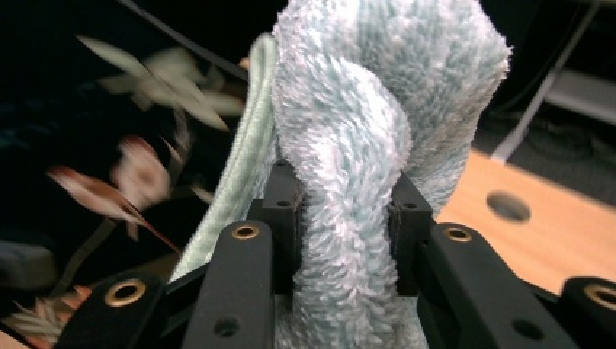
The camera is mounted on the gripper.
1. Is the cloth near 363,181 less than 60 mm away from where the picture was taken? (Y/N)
N
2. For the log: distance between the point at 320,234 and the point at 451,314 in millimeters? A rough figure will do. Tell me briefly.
Somewhere around 33 mm.
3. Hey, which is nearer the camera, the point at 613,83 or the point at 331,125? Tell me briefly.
The point at 331,125 sits closer.
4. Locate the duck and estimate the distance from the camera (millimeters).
I'd need a view that shows the duck, and this one doesn't.
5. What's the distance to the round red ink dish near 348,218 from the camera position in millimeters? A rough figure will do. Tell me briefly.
I don't see the round red ink dish anywhere in the frame.
